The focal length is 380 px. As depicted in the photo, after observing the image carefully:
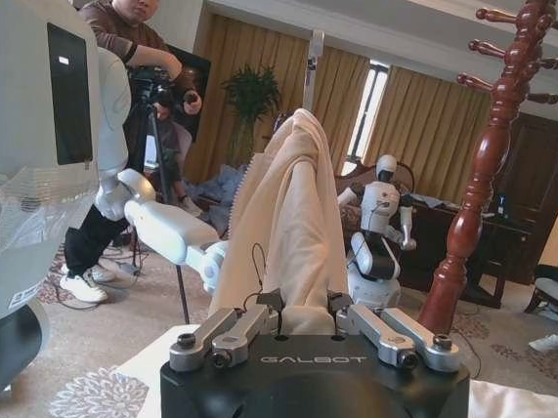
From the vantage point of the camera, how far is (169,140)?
11.626 ft

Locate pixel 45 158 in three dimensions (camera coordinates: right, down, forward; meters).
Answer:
(-0.232, -0.050, 0.378)

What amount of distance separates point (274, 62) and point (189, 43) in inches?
43.74

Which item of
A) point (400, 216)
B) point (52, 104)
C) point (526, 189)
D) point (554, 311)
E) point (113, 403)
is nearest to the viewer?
point (52, 104)

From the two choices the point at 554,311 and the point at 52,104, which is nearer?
the point at 52,104

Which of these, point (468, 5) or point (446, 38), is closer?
point (468, 5)

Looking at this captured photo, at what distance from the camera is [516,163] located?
455.7 cm

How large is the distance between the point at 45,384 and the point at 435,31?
14.336 ft

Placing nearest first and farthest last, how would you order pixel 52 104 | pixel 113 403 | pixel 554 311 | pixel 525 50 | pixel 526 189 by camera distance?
pixel 52 104
pixel 525 50
pixel 113 403
pixel 554 311
pixel 526 189

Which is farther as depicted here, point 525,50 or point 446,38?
point 446,38

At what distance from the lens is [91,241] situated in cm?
197.5

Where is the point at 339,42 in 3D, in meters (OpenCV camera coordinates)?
(0.717, -1.974, 4.523)

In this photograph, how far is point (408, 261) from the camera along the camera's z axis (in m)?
3.489

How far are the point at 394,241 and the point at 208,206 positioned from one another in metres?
1.981

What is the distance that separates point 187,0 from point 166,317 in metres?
3.657

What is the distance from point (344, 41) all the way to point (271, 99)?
3.560ft

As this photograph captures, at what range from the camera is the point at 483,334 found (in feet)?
9.542

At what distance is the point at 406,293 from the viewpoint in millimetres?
3380

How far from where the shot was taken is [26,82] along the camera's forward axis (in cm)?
34.5

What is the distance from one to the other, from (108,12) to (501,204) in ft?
11.631

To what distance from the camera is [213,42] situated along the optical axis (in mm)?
4826

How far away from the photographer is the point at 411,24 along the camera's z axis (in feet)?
12.955

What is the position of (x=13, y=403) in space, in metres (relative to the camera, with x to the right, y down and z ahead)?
(-0.889, 0.653, 1.263)
